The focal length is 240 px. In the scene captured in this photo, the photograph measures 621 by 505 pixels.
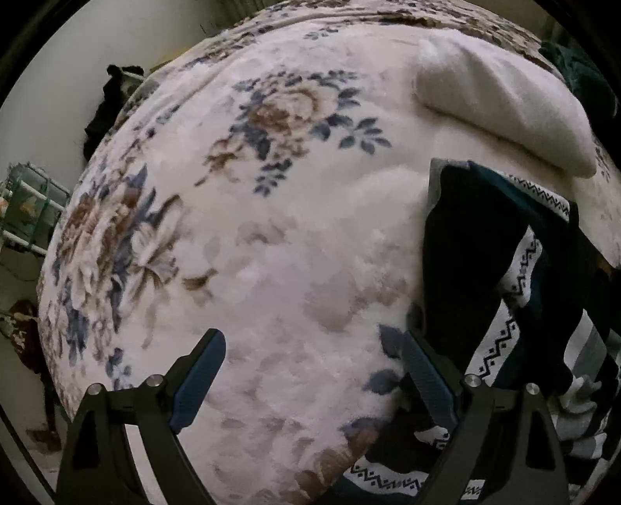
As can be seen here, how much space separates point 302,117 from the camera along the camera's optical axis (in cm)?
23.2

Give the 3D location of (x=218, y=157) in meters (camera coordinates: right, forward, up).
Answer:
(-0.099, 0.233, 0.104)

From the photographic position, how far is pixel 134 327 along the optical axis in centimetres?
18.5

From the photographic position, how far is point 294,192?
0.660 feet

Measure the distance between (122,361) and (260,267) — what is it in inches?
7.45

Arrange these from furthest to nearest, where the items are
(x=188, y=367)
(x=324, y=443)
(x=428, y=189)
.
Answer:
(x=428, y=189)
(x=324, y=443)
(x=188, y=367)

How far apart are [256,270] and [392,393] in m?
0.139

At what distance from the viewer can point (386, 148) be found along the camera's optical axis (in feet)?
0.672

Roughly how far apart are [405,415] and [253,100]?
0.365 metres

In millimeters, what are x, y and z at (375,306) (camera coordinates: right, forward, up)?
(47, 165, -39)

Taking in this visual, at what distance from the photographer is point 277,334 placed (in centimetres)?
16.8

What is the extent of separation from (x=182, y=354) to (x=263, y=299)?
9.0cm

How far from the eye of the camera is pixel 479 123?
0.630 ft

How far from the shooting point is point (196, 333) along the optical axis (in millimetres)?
175

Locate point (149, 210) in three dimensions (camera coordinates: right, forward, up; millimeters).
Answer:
(-185, 229, 50)

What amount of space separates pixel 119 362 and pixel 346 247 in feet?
0.857

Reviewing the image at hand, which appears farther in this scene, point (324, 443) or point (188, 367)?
point (324, 443)

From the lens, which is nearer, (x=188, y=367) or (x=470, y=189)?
(x=188, y=367)

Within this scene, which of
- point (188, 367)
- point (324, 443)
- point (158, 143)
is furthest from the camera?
point (158, 143)

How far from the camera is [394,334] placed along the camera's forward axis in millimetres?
156

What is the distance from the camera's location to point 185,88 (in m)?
0.318

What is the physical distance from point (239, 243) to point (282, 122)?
0.469 ft

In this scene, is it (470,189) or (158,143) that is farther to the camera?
(158,143)
